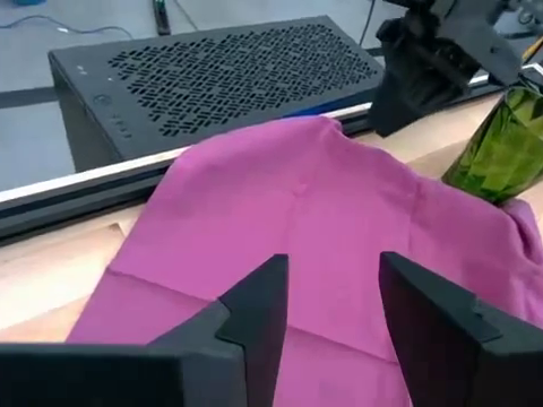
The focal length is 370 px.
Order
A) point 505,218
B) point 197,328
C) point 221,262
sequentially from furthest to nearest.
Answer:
point 505,218
point 221,262
point 197,328

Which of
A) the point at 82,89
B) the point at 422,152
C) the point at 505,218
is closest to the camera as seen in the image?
the point at 505,218

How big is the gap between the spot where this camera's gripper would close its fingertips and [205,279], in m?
0.174

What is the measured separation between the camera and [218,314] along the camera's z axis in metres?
0.069

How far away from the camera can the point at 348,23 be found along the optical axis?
7.216ft

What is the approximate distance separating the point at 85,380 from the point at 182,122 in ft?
1.777

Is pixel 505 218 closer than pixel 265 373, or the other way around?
pixel 265 373

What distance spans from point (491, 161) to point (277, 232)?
218 mm

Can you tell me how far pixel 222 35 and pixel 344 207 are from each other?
0.513 meters

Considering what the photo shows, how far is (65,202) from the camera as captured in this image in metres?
0.262

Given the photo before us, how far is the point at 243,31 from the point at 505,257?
24.79 inches

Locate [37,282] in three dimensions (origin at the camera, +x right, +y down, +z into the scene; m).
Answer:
(-0.145, 0.049, 0.239)

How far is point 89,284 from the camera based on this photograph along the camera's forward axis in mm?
245

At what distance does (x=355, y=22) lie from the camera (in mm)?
2234

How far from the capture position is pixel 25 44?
1.384 metres

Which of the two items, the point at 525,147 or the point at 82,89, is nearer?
the point at 525,147

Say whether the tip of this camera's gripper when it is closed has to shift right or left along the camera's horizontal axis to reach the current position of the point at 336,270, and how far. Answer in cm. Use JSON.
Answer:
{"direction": "right", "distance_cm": 3.4}

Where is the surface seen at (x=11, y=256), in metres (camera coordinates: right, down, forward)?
(-0.163, 0.033, 0.245)

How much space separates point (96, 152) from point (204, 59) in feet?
0.796

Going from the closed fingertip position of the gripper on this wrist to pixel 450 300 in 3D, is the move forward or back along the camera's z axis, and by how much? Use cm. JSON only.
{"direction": "back", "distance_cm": 3.8}

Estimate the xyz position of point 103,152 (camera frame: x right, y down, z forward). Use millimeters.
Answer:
(-230, -71, 526)

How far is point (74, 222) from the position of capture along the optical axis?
26.6cm

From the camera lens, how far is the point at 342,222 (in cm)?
32.6

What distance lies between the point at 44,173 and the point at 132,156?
0.774 m

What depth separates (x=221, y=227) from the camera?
292 millimetres

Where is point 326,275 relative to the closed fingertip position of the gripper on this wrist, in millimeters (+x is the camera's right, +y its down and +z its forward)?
(25, 37, 183)
